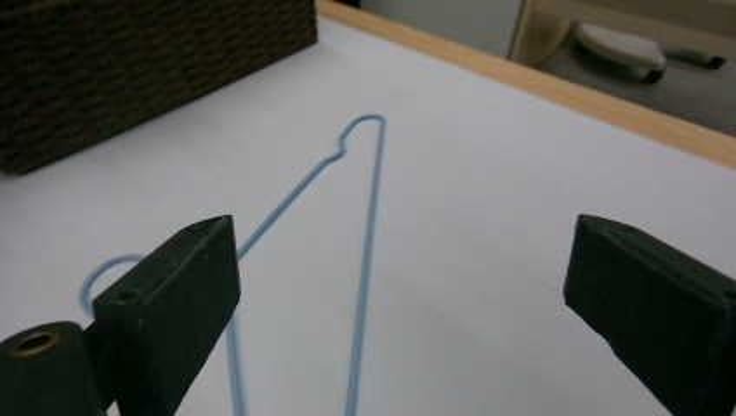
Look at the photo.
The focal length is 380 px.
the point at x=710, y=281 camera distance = 6.5 cm
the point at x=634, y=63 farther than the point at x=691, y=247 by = 121.4 cm
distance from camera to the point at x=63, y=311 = 25.0 cm
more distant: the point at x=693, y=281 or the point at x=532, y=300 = the point at x=532, y=300
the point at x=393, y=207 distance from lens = 30.8 cm
